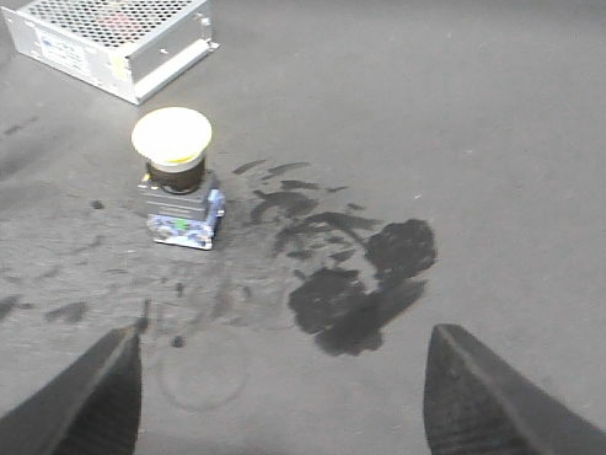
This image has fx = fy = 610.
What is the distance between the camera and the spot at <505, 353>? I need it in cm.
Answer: Approximately 30.9 centimeters.
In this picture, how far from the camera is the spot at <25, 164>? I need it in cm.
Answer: About 39.2 centimeters.
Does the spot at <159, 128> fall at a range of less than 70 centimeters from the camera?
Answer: Yes.
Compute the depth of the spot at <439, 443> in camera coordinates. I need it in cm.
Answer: Around 11.3 centimeters.
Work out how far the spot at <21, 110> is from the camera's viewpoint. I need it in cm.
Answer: About 42.9 centimeters from the camera.
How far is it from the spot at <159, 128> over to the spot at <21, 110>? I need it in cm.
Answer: Roughly 18.2 centimeters.
